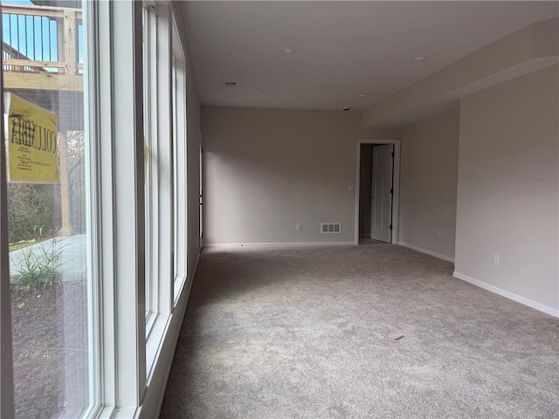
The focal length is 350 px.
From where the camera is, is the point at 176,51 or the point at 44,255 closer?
the point at 44,255

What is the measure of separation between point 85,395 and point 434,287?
365cm

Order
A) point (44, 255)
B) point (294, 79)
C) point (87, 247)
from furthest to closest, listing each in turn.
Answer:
point (294, 79), point (87, 247), point (44, 255)

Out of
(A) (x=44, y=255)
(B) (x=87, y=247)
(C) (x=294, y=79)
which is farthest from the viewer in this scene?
(C) (x=294, y=79)

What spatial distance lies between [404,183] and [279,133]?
260cm

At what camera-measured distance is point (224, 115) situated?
6.41 meters

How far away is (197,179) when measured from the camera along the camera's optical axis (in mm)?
5086

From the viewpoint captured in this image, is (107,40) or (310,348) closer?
(107,40)

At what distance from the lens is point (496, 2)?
2.68 meters

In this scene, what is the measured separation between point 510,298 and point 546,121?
1.75m

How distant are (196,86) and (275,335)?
11.9ft

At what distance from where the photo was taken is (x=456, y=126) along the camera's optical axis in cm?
518

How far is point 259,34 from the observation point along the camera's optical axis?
3303mm

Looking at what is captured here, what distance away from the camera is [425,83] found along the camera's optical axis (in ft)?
15.1

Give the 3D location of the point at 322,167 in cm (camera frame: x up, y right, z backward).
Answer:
(81, 83, -668)

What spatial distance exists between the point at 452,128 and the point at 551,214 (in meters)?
2.45

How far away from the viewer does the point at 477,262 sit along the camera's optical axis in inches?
160

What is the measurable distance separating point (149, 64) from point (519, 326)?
3.36m

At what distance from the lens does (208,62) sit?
410 cm

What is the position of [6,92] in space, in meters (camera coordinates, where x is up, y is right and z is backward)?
(0.23, -0.53, -0.68)

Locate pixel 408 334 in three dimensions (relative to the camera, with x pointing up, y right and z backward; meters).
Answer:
(-0.95, 0.97, -2.63)

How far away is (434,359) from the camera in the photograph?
2262mm
